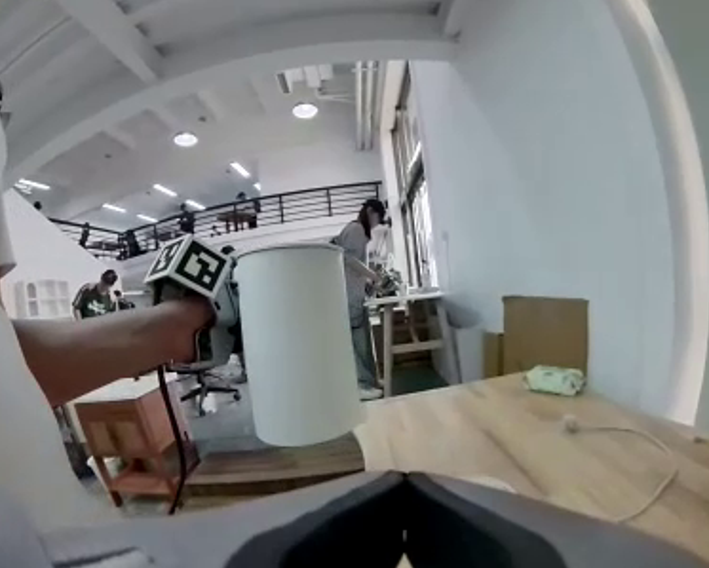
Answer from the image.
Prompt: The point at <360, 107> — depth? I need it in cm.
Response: About 584 cm

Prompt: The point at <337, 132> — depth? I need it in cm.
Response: About 703 cm

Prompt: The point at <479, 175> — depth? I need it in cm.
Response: About 158 cm

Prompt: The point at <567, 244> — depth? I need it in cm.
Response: About 88 cm

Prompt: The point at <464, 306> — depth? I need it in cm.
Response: About 211 cm

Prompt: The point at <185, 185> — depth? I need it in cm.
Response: About 679 cm

